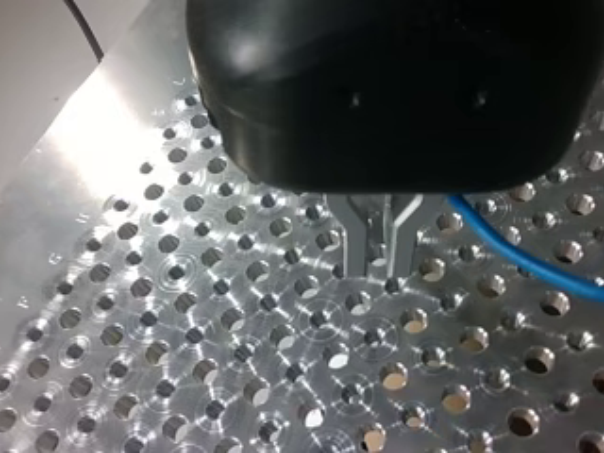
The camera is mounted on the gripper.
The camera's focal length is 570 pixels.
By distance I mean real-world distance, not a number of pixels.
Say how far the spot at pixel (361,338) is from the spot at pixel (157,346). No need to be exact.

7 cm

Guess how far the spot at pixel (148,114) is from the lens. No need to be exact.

27 cm

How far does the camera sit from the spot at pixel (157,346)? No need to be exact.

21 cm

